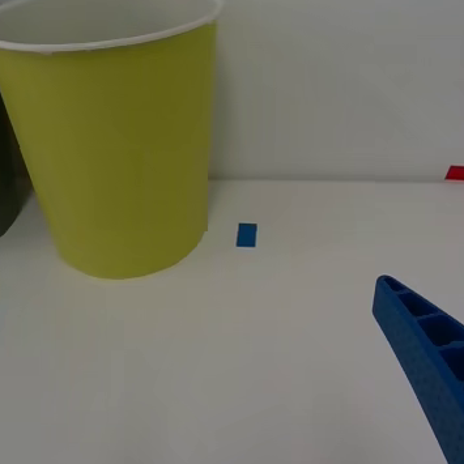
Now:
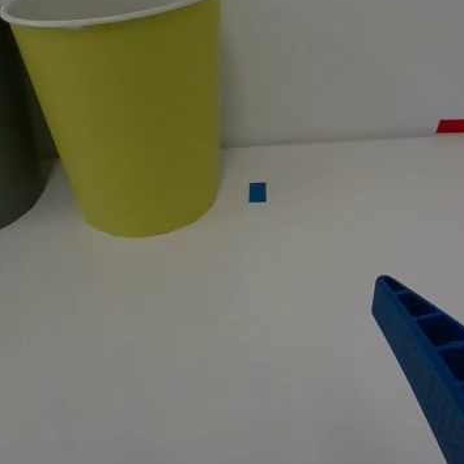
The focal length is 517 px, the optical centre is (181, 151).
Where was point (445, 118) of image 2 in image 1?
[455, 164]
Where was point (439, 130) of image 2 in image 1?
[449, 176]
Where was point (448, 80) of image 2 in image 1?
[462, 124]
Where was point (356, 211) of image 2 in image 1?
[352, 264]
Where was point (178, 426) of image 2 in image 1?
out of view
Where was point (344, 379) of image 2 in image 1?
out of view
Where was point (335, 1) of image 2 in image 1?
[344, 33]
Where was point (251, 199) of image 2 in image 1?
[239, 242]
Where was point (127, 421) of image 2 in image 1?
out of view
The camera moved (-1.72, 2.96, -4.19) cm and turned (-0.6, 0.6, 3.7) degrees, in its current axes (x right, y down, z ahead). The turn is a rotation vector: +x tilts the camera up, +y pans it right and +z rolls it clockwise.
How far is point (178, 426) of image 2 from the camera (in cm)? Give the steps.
In image 1: out of view, so can't triangulate
Depth by eye ≈ 34.2 cm
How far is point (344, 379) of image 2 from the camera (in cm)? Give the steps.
In image 1: out of view, so can't triangulate
Depth by eye ≈ 36.0 cm
